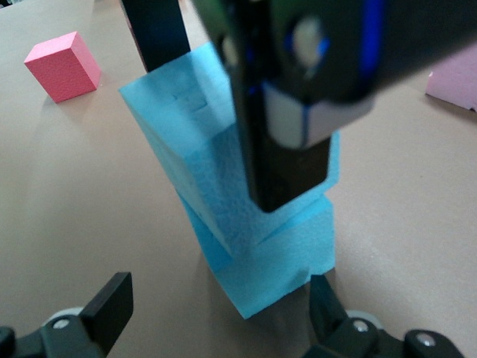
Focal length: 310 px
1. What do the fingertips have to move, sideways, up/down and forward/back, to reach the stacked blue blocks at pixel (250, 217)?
Right: 1.3 centimeters / up: 4.8 centimeters / back: 4.8 centimeters.
